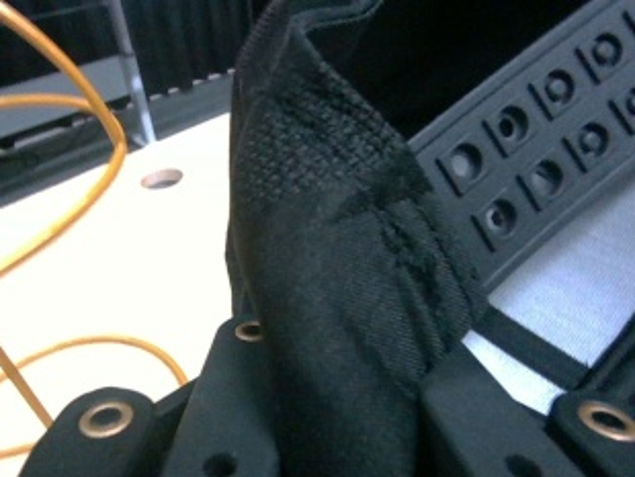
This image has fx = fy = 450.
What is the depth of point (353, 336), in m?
0.060
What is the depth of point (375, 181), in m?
0.064
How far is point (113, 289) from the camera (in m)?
0.367
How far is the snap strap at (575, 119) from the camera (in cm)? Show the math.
Actual size ≈ 3.3 cm
Edge pixels: (523, 52), (620, 176)
Size in pixels = √((620 - 523)² + (176 - 52)²) = 157 px
Depth = focal length · actual size / size in pixels = 450 · 3.3 / 157 = 9.5 cm
